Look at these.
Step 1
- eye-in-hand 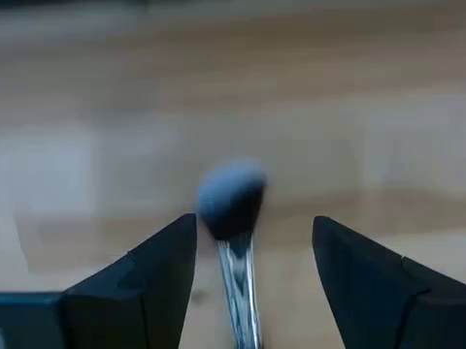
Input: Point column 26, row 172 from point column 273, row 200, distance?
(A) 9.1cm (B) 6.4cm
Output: (A) 9.1cm
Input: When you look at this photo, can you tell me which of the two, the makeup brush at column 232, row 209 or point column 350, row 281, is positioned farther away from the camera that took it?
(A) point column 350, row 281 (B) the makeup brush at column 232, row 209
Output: (B) the makeup brush at column 232, row 209
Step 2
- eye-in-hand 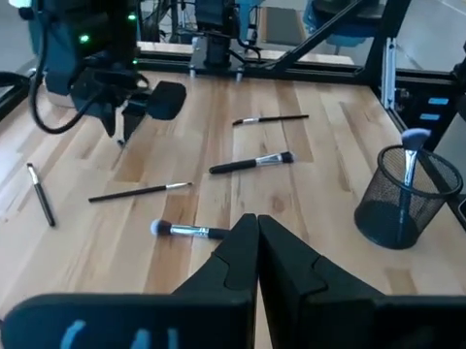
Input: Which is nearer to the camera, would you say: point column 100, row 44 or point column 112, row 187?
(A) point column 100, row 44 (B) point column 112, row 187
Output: (A) point column 100, row 44
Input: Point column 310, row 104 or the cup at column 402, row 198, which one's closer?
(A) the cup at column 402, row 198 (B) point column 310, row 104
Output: (A) the cup at column 402, row 198
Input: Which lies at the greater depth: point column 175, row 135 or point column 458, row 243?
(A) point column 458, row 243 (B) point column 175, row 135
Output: (B) point column 175, row 135
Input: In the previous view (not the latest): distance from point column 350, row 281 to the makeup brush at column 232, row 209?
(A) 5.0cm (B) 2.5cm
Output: (A) 5.0cm
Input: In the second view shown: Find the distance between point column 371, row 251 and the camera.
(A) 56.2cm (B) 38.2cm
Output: (B) 38.2cm
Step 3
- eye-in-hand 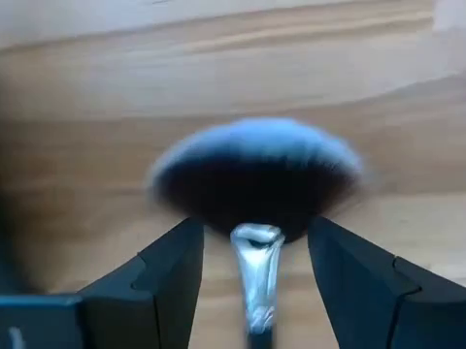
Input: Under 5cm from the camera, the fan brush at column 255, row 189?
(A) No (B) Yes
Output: (A) No
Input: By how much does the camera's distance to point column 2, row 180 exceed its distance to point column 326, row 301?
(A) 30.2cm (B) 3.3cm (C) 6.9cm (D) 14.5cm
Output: (B) 3.3cm
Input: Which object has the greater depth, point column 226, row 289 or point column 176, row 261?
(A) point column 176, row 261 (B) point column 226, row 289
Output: (B) point column 226, row 289
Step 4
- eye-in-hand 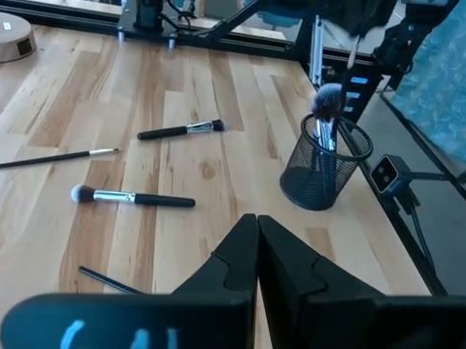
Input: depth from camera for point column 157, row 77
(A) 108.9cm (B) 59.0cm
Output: (B) 59.0cm
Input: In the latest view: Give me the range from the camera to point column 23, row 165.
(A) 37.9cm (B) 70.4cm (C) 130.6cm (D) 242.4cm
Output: (A) 37.9cm
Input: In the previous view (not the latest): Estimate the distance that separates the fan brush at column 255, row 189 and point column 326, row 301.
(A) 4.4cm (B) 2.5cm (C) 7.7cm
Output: (A) 4.4cm
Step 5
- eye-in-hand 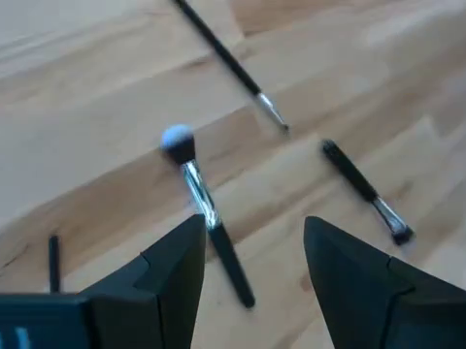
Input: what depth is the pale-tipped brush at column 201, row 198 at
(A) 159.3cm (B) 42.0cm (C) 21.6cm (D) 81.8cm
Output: (C) 21.6cm
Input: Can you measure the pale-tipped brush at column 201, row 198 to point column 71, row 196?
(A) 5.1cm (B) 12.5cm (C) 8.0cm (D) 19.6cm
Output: (C) 8.0cm
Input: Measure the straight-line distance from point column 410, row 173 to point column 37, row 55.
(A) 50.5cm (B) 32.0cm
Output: (B) 32.0cm
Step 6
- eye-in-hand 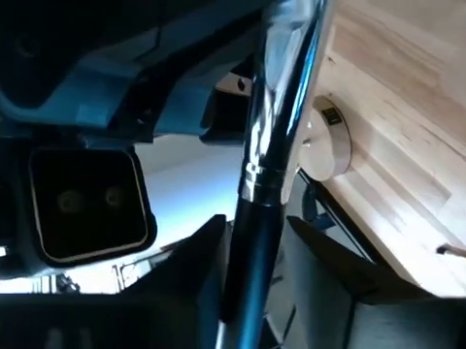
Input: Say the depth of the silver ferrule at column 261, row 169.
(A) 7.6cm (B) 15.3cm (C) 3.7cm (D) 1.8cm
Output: (A) 7.6cm
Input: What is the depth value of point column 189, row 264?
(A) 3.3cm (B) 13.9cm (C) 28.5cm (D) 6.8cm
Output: (D) 6.8cm
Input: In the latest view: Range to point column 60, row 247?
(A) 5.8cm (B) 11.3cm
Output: (B) 11.3cm
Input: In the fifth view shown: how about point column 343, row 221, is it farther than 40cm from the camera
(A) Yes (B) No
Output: (B) No
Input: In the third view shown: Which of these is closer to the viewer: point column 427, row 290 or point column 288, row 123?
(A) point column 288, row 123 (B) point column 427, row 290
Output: (B) point column 427, row 290
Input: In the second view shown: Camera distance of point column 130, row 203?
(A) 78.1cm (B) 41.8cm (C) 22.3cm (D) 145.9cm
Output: (B) 41.8cm
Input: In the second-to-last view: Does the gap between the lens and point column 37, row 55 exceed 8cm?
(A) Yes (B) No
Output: (A) Yes
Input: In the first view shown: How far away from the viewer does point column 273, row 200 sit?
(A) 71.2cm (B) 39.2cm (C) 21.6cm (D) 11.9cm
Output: (D) 11.9cm
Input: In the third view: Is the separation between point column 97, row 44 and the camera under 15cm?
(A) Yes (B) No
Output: (A) Yes
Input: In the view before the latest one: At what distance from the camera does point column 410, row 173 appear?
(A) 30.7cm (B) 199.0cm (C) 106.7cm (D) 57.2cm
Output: (A) 30.7cm
